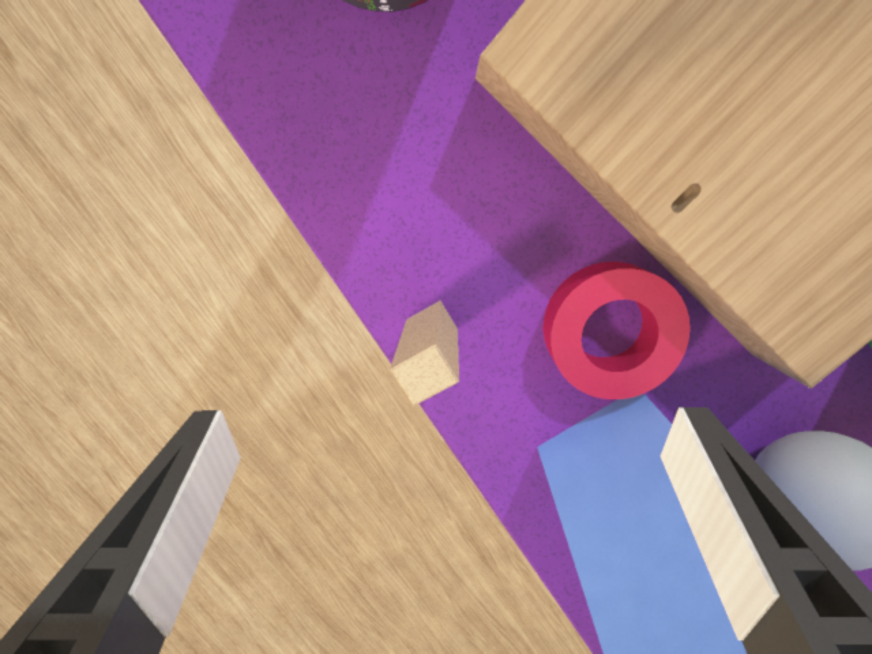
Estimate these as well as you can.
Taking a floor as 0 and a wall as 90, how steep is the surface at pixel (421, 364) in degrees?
Roughly 1°

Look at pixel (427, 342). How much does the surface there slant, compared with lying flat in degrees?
Roughly 89°

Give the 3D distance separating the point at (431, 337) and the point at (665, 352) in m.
Roughly 0.104m

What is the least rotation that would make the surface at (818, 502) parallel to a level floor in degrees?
Roughly 50°

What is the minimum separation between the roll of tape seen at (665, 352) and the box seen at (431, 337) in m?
Roughly 0.039m

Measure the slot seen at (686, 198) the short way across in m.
Roughly 0.005m

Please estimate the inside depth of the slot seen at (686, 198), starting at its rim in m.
Roughly 0.007m

